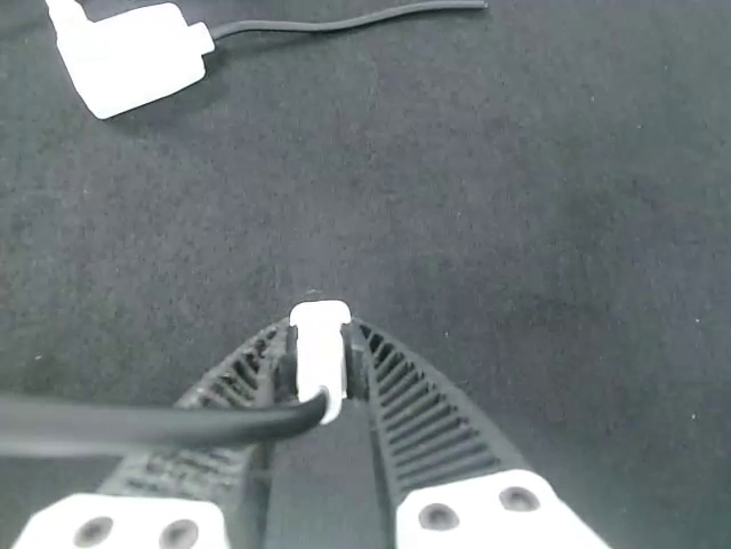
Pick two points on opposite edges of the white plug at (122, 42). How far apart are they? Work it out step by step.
Actual size ~ 4.9 cm
Edge pixels: (65, 63), (184, 20)
Size in pixels = sqrt((184 - 65)**2 + (63 - 20)**2) = 127 px
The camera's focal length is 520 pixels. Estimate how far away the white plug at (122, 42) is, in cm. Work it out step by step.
Depth = focal length * actual size / size in pixels = 520 * 4.9 / 127 = 20.1 cm
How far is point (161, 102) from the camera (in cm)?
21.8
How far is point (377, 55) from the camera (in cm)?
23.4
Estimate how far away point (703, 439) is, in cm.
20.0
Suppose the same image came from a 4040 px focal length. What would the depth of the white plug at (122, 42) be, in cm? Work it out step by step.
Depth = focal length * actual size / size in pixels = 4040 * 4.9 / 127 = 155.9 cm
